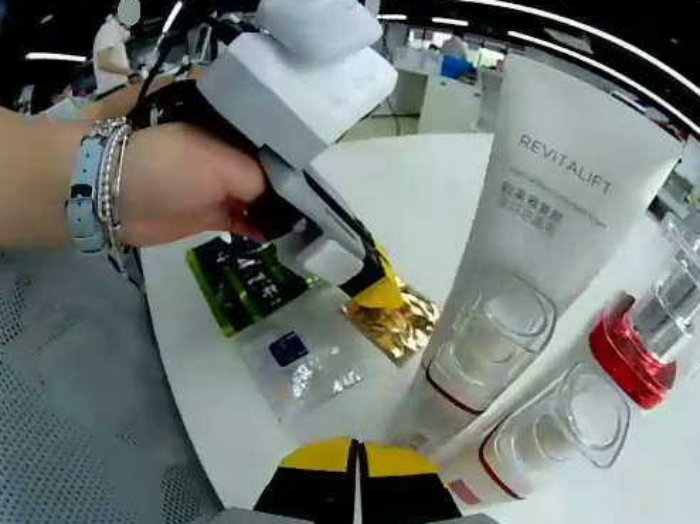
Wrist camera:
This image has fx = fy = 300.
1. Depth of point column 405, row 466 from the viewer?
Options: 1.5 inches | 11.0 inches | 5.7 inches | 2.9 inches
2.9 inches
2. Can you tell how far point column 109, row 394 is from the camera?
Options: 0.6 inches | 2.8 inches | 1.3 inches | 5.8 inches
5.8 inches
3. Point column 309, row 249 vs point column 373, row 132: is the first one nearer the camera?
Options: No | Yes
Yes
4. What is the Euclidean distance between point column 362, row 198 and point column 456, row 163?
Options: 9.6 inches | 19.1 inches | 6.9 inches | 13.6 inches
9.6 inches
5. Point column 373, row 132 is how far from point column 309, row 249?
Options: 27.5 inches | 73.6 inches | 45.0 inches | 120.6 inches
120.6 inches
